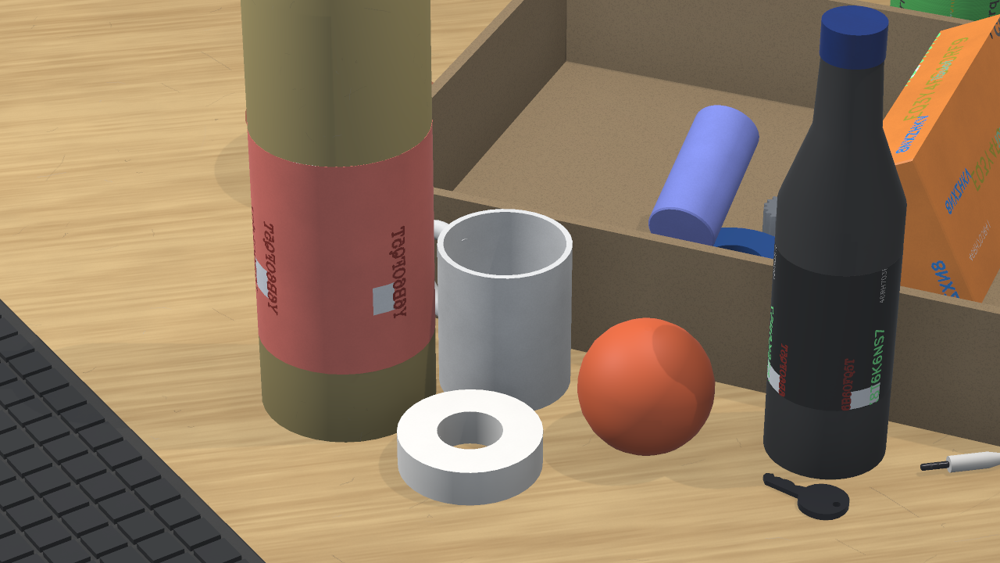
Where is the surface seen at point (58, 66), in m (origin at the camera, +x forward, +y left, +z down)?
(1.733, 0.270, -0.131)

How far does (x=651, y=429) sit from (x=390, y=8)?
238 mm

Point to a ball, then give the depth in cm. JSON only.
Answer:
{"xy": [646, 386], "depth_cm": 134.1}

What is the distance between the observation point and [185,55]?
1.75 metres

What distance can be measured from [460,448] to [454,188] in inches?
9.83

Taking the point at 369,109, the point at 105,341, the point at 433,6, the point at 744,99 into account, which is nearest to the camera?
the point at 369,109

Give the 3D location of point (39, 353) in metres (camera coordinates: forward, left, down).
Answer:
(1.430, 0.232, 0.036)

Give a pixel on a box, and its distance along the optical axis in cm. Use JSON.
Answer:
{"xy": [951, 163], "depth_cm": 146.9}

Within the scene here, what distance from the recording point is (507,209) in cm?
142.7

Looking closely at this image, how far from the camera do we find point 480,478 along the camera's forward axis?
1340 millimetres

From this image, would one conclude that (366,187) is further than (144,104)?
No

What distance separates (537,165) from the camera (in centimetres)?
162.2

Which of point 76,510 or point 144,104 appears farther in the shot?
point 144,104

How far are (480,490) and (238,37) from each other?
0.51 m

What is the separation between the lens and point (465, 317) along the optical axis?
4.561 ft

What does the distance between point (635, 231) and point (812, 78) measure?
0.29 meters

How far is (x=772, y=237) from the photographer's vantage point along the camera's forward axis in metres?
1.52

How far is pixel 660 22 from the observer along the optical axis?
1.69m

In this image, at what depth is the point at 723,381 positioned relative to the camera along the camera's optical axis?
1.44m
